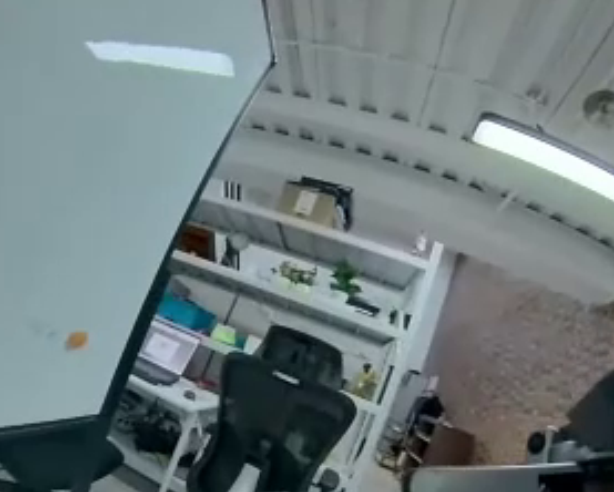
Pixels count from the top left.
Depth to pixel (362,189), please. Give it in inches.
About 114.9 inches
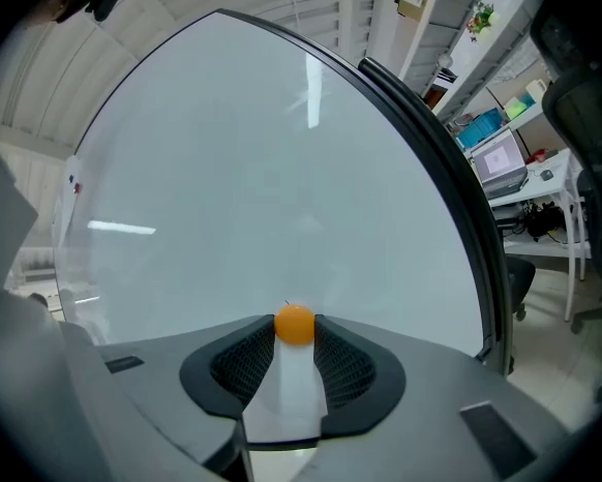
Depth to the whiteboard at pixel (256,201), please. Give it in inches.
About 4.7 inches
